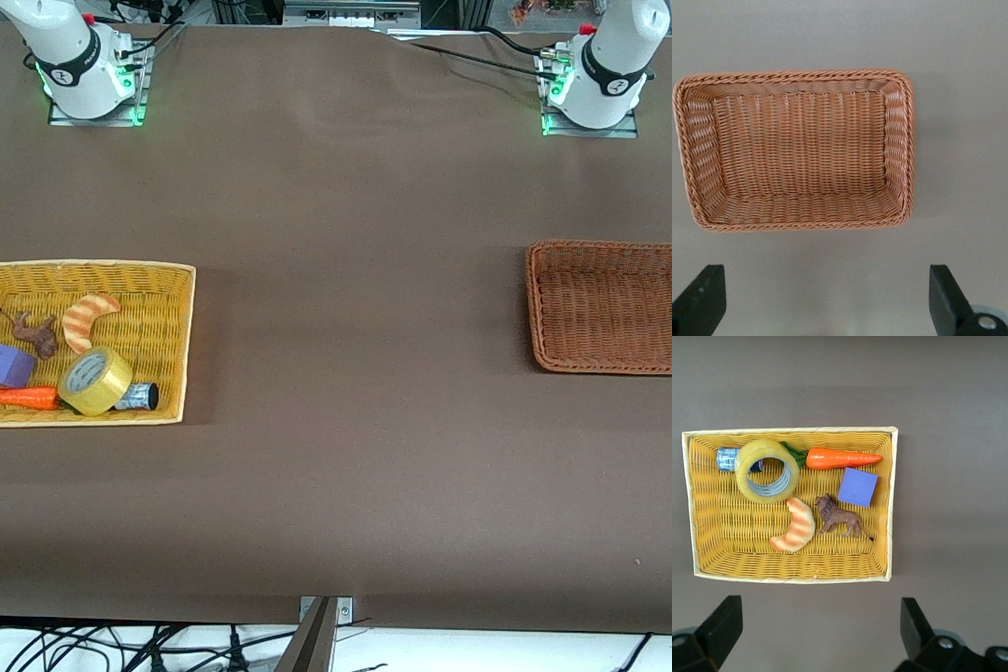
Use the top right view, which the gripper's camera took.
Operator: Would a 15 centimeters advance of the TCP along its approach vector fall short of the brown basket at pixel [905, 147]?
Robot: Yep.
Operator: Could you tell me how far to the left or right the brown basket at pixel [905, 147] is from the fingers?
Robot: Right: 9.1 centimeters.
